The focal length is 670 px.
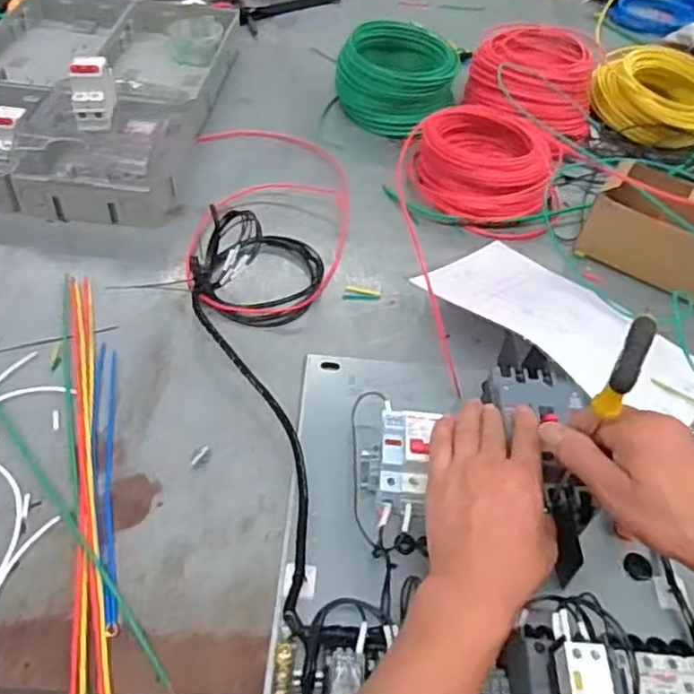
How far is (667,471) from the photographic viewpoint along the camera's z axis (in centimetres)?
44.2

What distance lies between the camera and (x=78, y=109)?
0.732 meters

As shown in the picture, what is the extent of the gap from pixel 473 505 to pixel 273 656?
18.0cm

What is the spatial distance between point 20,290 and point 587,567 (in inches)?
24.58

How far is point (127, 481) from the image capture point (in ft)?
1.962

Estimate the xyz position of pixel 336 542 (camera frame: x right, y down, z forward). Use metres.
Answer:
(-0.009, 0.157, 0.572)

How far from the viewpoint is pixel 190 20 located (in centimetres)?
103.7

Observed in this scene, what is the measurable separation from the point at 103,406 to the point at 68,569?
5.91 inches

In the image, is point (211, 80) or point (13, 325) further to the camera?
point (211, 80)

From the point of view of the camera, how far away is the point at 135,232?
2.661ft

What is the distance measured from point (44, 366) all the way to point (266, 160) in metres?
0.403

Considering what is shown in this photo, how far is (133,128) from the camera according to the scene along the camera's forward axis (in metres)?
0.790

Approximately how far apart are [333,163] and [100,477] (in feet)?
1.680

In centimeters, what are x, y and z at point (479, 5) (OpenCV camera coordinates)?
(26.3, -68.1, 127.9)

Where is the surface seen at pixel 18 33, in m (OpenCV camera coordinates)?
(-0.520, -0.496, 1.007)

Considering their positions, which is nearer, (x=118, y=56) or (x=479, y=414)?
(x=479, y=414)

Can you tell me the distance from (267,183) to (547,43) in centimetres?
47.3

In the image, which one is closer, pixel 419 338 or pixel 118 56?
pixel 419 338

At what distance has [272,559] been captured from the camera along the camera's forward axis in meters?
0.561

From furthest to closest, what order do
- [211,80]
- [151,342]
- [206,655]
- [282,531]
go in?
[211,80] > [151,342] > [282,531] > [206,655]

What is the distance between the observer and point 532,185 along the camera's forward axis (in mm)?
829

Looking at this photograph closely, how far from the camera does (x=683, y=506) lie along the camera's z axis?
43.1 cm

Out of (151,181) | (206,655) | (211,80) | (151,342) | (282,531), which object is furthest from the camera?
(211,80)
